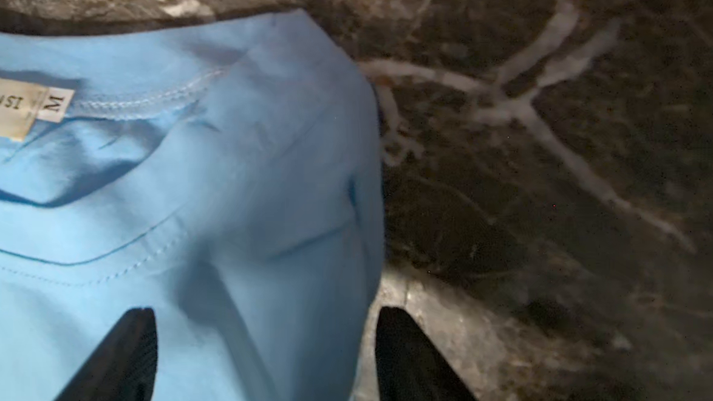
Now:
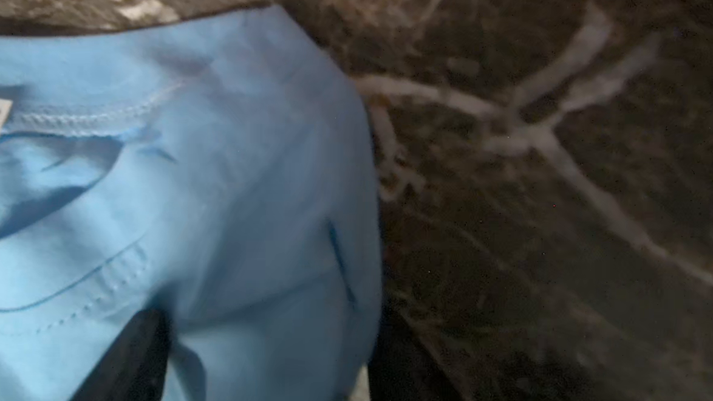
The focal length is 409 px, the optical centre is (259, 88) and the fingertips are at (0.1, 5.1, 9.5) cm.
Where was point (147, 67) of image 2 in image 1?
[186, 58]
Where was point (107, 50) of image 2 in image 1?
[151, 45]
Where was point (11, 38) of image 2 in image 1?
[71, 37]
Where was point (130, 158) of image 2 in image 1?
[179, 131]
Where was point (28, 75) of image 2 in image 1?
[85, 68]
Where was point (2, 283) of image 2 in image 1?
[67, 241]
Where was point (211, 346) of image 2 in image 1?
[246, 290]
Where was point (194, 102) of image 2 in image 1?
[237, 82]
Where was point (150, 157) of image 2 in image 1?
[197, 128]
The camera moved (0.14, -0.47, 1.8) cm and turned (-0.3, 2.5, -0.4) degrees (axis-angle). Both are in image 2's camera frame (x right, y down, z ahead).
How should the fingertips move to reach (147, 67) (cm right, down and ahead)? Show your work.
Match in image 1: (186, 58)
Lens distortion: small
Corrected for the turn = (186, 58) rotated by (0.3, -2.5, 0.4) degrees = (168, 55)
Parallax in x = 168 − 147 = 21 px
Pixels from centre = 168 − 259 = -91 px
Depth = (focal length × move right − pixels from centre × move ahead) / parallax = (409 × 0.14 − (-91) × 1.8) / 21 = (57.26 − (-163.8)) / 21 = 221.06 / 21 = 10.5 cm
Right of the camera = (x − centre x) × depth / focal length = (147 − 259) × 10.5 / 409 = -2.9 cm
Down from the camera = (y − centre y) × depth / focal length = (67 − 88) × 10.5 / 409 = -0.5 cm
Offset = (right, down, depth) − fingertips = (-2.9, -0.5, 10.5) − (0.1, 5.1, 9.5) = (-3.0, -5.6, 1.0) cm
Between the fingers? no
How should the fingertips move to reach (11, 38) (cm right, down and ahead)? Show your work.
Match in image 1: (71, 37)
Lens distortion: small
Corrected for the turn = (71, 37) rotated by (0.3, -2.5, 0.4) degrees = (49, 32)
Parallax in x = 49 − 11 = 38 px
Pixels from centre = 49 − 259 = -210 px
Depth = (focal length × move right − pixels from centre × move ahead) / parallax = (409 × 0.14 − (-210) × 1.8) / 38 = (57.26 − (-378)) / 38 = 435.26 / 38 = 11.5 cm
Right of the camera = (x − centre x) × depth / focal length = (11 − 259) × 11.5 / 409 = -7.0 cm
Down from the camera = (y − centre y) × depth / focal length = (38 − 88) × 11.5 / 409 = -1.4 cm
Offset = (right, down, depth) − fingertips = (-7.0, -1.4, 11.5) − (0.1, 5.1, 9.5) = (-7.1, -6.5, 2.0) cm
Between the fingers? no
